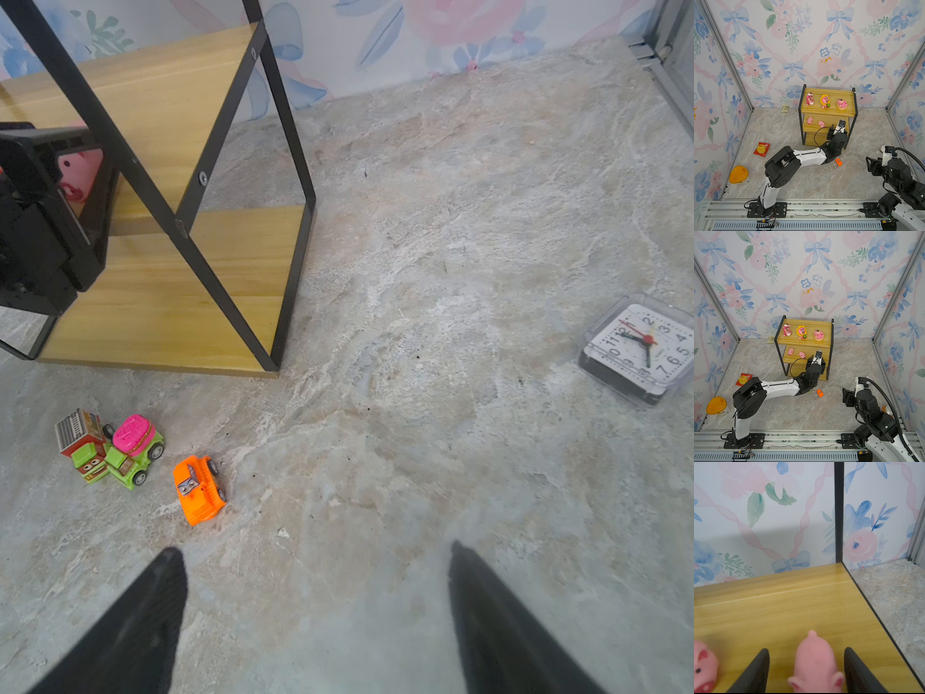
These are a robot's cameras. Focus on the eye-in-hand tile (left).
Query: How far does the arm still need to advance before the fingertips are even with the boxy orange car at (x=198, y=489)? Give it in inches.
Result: Around 6.1 in to go.
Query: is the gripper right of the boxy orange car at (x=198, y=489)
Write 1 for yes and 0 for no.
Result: 1
